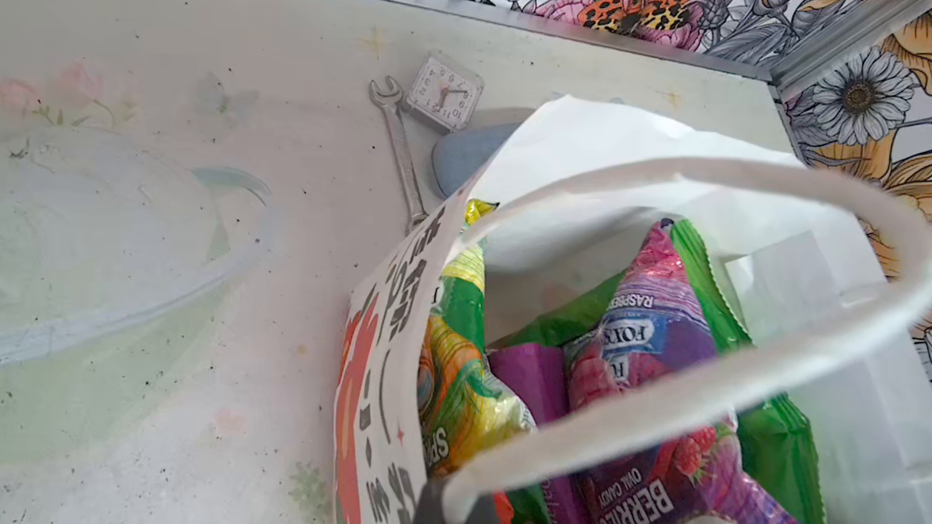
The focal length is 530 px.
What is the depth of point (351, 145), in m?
0.443
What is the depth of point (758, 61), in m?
0.790
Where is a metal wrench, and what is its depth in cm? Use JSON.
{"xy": [399, 144], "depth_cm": 45.9}
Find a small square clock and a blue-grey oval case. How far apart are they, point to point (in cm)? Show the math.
Small square clock: at (444, 91), depth ≈ 47.5 cm
Blue-grey oval case: at (464, 152), depth ≈ 44.7 cm
Difference in the image plane ≈ 5.6 cm
Depth difference = 47.5 - 44.7 = 2.8 cm
Total distance = sqrt(difference in the image plane^2 + depth difference^2) = sqrt(5.6^2 + 2.8^2) = 6.3 cm
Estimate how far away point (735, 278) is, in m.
0.264
